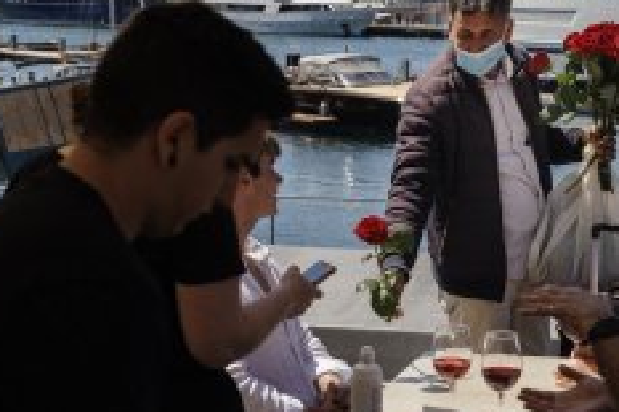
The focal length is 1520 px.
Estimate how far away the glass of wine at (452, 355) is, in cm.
345.6
